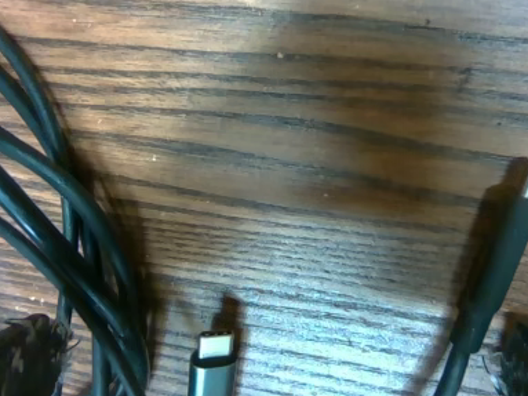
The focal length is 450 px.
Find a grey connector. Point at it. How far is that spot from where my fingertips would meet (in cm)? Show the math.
Where the fingertips would meet: pixel (287, 341), depth ~ 9.5 cm
Grey connector: pixel (211, 371), depth ~ 10.9 cm
Ahead = object depth - fingertip depth = 10.9 - 9.5 = 1.4 cm
Right of the fingertips ~ -1.9 cm
Down from the fingertips ~ 1.3 cm
Straight-line distance = sqrt(ahead**2 + right**2 + down**2) = sqrt(1.4**2 + (-1.9)**2 + 1.3**2) = 2.7 cm
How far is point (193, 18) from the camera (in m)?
0.095
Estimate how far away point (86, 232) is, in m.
0.109
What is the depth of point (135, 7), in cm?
9.7
